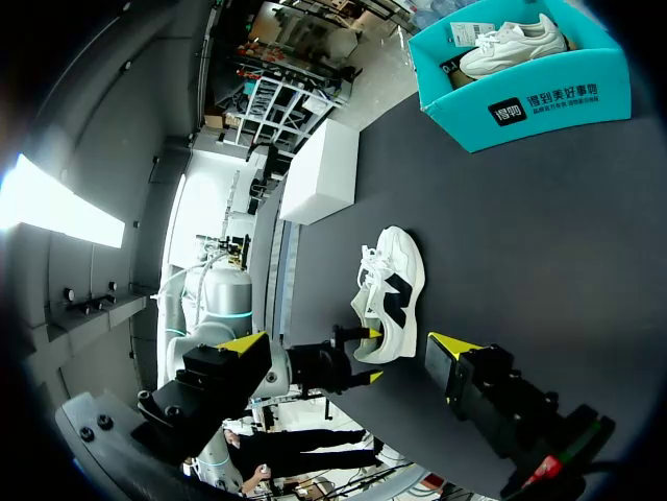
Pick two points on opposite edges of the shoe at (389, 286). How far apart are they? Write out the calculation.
Actual size ≈ 27.2 cm
Opposite edges: (379, 362), (397, 227)
Apparent size = √((397 − 379)² + (362 − 227)²) = 136 px
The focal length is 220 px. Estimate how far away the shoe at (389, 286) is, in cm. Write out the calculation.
Distance from the camera = focal length × actual size / apparent size = 220 × 27.2 / 136 = 44.0 cm
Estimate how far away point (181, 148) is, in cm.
340.9
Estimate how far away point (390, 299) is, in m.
0.40
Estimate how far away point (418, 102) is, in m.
0.49
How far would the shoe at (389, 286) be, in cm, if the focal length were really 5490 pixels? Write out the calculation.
Distance from the camera = focal length × actual size / apparent size = 5490 × 27.2 / 136 = 1098.0 cm
